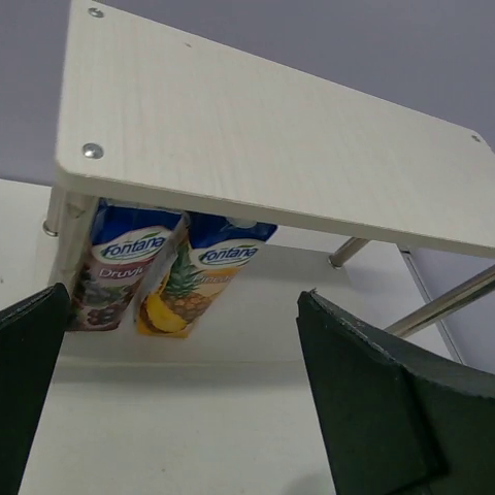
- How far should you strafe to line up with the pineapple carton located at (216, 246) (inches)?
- 0.8 inches right, approximately.
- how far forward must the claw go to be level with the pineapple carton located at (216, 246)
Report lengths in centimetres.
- The pineapple carton located at (216, 246): 14.0 centimetres.
